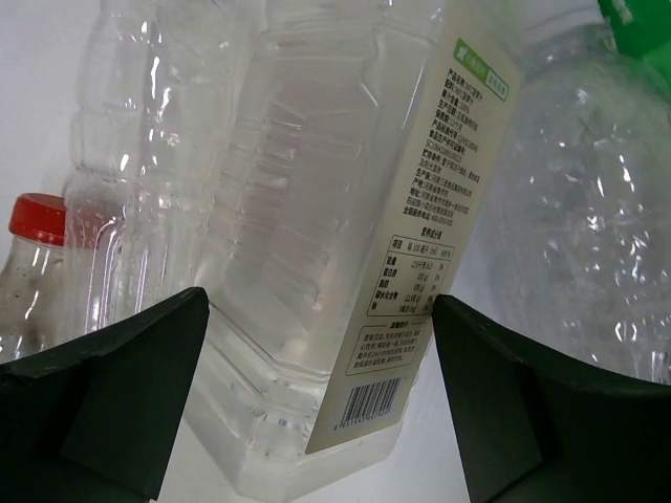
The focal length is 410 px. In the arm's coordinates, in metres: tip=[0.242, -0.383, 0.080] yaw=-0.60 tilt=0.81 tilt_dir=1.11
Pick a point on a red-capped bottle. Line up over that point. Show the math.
Red-capped bottle: at (31, 308)
Spot straight below the gripper: (342, 277)
Gap right in the picture ≈ -0.172 m
Gap up in the picture ≈ -0.021 m
Picture right, in the arm's axes = (cos(yaw), sin(yaw)) = (cos(-0.60), sin(-0.60)) = (0.825, -0.565)
Picture up, in the arm's axes = (-sin(yaw), cos(yaw)) = (0.565, 0.825)
Move = gap right × picture right + gap up × picture up = -0.172 × (0.825, -0.565) + (-0.021) × (0.565, 0.825) = (-0.154, 0.080) m
Goal = tip + move = (0.242, -0.383) + (-0.154, 0.080) = (0.088, -0.303) m
Distance to move = √((-0.154)² + 0.080²) = 0.174 m
Already lined up (within 0.02 m)? 0.174 ≥ 0.02, so no
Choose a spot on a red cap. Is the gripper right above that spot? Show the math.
Red cap: at (38, 217)
Spot straight below the gripper: (342, 277)
Gap right in the picture ≈ -0.143 m
Gap up in the picture ≈ 0.030 m
Picture right, in the arm's axes = (cos(yaw), sin(yaw)) = (cos(-0.60), sin(-0.60)) = (0.825, -0.565)
Picture up, in the arm's axes = (-sin(yaw), cos(yaw)) = (0.565, 0.825)
Move = gap right × picture right + gap up × picture up = -0.143 × (0.825, -0.565) + 0.030 × (0.565, 0.825) = (-0.101, 0.106) m
Goal = tip + move = (0.242, -0.383) + (-0.101, 0.106) = (0.141, -0.277) m
Distance to move = √((-0.101)² + 0.106²) = 0.146 m
Lined up (within 0.02 m)? 0.146 ≥ 0.02, so no
